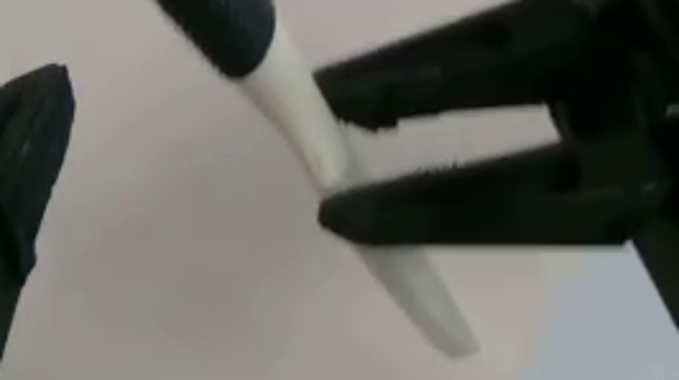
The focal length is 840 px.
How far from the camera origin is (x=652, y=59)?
0.179 meters

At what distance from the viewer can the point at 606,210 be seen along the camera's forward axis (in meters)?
0.177

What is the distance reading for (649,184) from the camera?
0.572ft

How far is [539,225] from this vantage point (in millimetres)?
181

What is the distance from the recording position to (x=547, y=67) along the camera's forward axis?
197 mm
